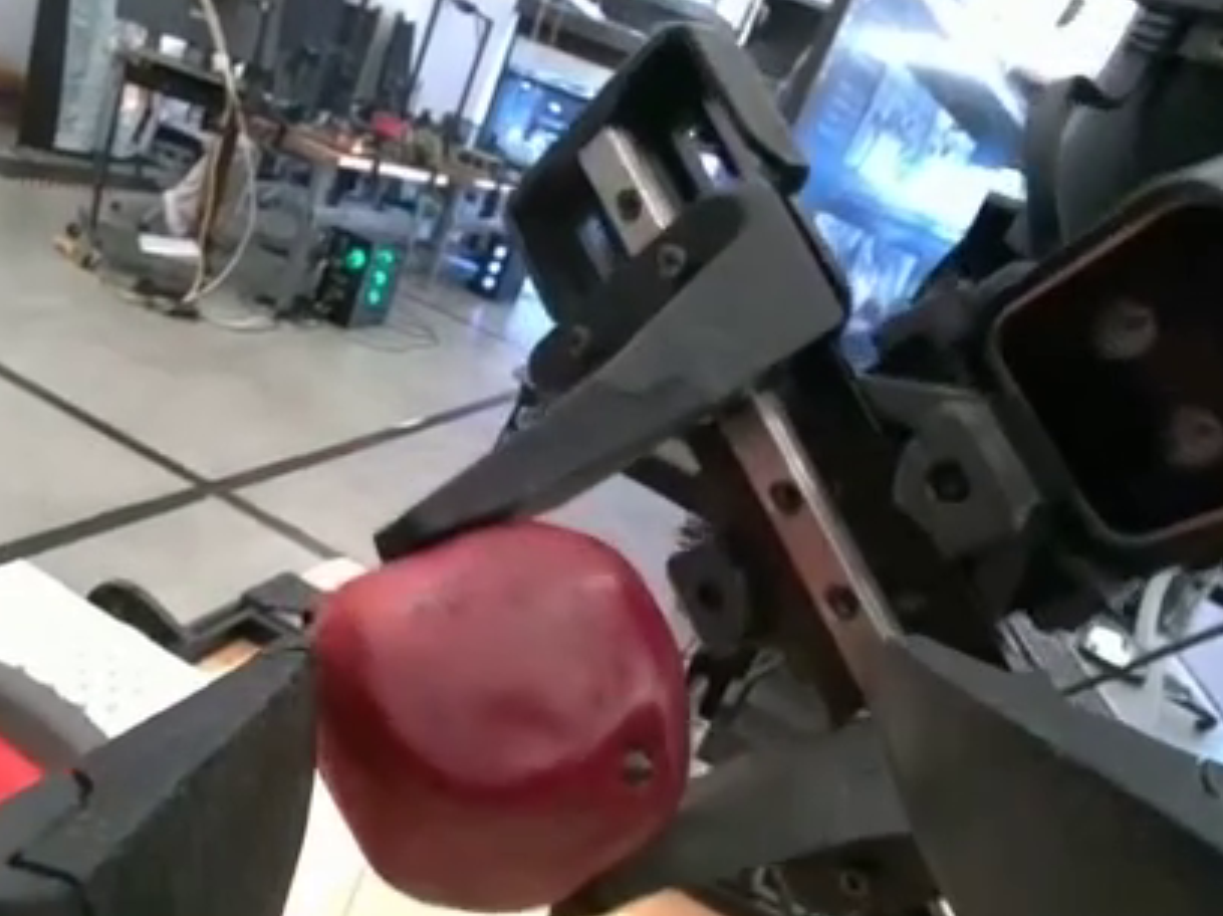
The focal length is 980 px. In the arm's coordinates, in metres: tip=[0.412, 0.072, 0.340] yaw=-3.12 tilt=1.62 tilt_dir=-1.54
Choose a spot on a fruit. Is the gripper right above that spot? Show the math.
Fruit: at (498, 715)
Going straight down, the gripper lands at: (594, 670)
Offset right in the image ≈ -0.009 m
Offset up in the image ≈ -0.008 m
Image right, in the arm's axes = (cos(yaw), sin(yaw)) = (cos(-3.12), sin(-3.12)) = (-1.000, -0.022)
Image up, in the arm's axes = (-sin(yaw), cos(yaw)) = (0.022, -1.000)
Move = offset right * image right + offset up * image up = -0.009 * (-1.000, -0.022) + (-0.008) * (0.022, -1.000) = (0.009, 0.008) m
Goal = tip + move = (0.412, 0.072) + (0.009, 0.008) = (0.421, 0.080) m
Distance to move = sqrt(0.009^2 + 0.008^2) = 0.012 m
Lined up (within 0.02 m)? 0.012 < 0.02, so yes
